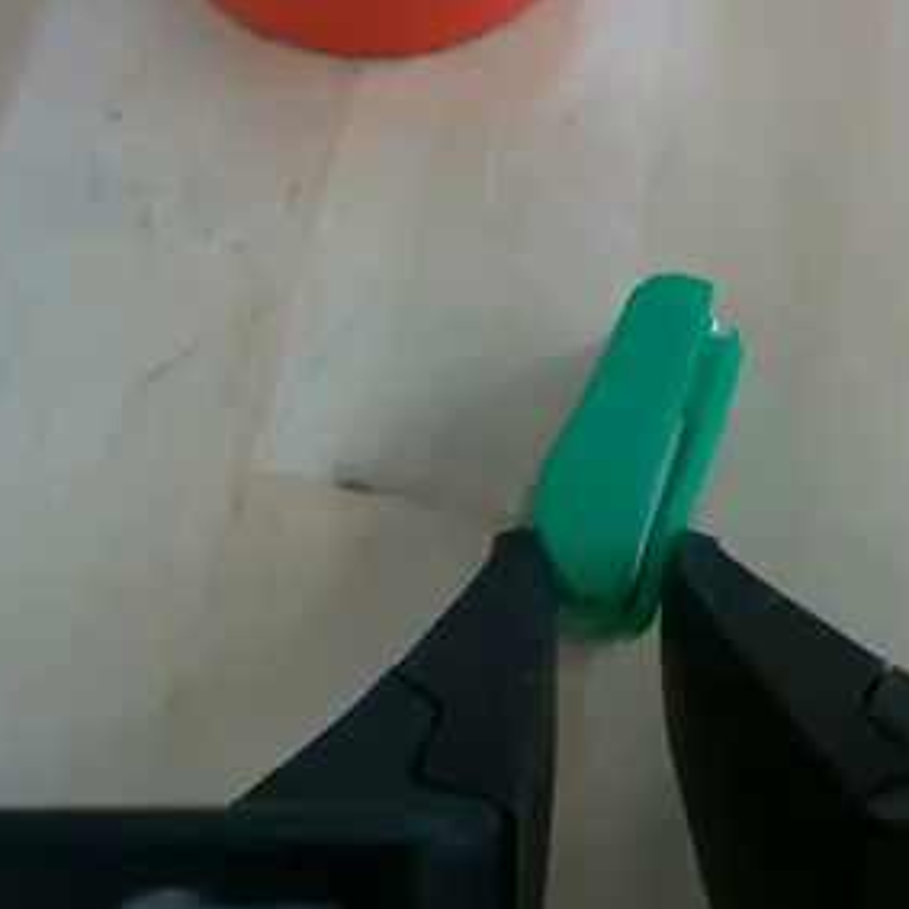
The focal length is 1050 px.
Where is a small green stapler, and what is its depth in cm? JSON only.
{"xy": [637, 454], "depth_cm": 10.7}
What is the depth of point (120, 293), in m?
0.132
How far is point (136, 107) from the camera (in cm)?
14.2
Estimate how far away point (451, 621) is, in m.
0.084
